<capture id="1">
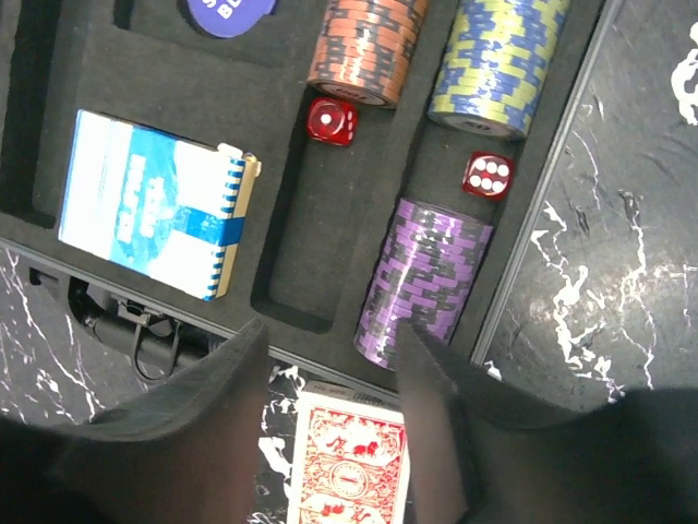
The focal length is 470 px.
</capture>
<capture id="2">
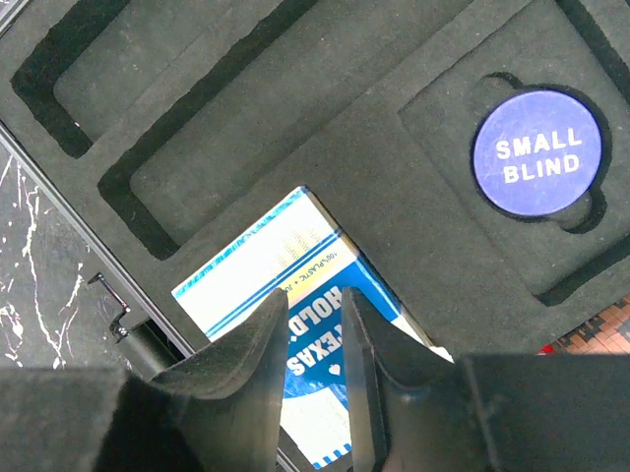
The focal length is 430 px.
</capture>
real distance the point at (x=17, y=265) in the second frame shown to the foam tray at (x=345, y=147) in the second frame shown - 0.20 m.
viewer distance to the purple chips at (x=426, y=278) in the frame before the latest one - 0.18 m.
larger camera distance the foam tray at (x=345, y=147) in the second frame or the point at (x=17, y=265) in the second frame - The point at (x=17, y=265) in the second frame.
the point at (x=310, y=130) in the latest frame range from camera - 0.17 m.
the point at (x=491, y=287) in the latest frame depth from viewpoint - 0.15 m.
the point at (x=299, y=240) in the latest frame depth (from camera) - 0.15 m.
